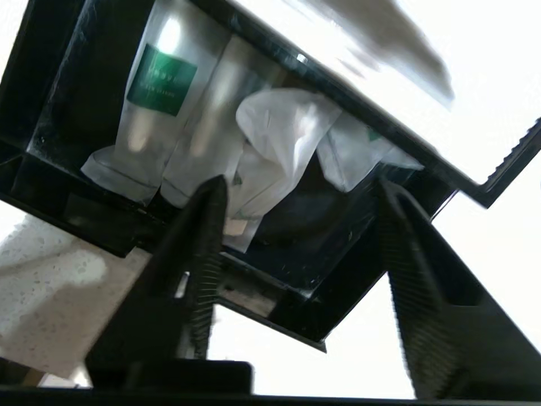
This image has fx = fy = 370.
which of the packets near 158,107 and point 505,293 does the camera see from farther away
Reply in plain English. Probably point 505,293.
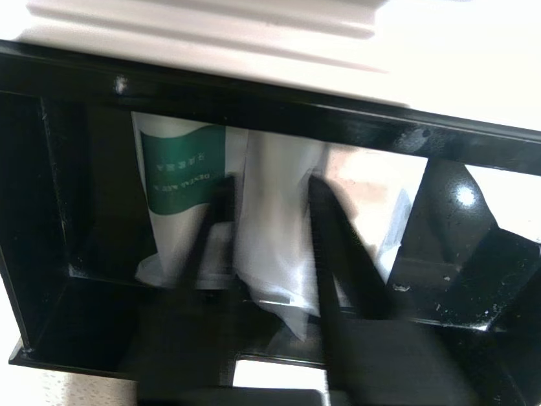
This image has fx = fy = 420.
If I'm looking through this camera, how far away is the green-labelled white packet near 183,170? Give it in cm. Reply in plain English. It's roughly 12.0 cm from the lens.
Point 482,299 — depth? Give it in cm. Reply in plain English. 19.2 cm or so.
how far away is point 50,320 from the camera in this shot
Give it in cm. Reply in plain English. Its depth is about 16.0 cm.
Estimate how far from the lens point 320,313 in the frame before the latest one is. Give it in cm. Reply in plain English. I'd say 22.6 cm.
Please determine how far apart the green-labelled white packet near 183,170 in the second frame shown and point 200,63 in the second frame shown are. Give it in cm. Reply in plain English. Just about 5.2 cm.
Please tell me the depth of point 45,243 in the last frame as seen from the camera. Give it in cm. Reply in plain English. Somewhere near 14.7 cm.
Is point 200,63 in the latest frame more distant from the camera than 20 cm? No
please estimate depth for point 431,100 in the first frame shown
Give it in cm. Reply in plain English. Around 14.8 cm.
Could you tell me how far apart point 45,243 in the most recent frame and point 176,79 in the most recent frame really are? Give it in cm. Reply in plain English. I get 10.8 cm.
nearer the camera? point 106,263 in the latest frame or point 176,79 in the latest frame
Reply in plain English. The closer one is point 176,79 in the latest frame.
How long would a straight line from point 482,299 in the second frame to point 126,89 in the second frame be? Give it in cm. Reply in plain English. Just about 18.0 cm.
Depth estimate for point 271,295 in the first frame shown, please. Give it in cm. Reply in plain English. Its depth is about 22.7 cm.
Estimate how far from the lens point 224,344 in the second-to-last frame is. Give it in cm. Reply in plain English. It's about 28.7 cm away.
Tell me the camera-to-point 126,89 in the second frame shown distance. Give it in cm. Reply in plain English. I'd say 7.1 cm.
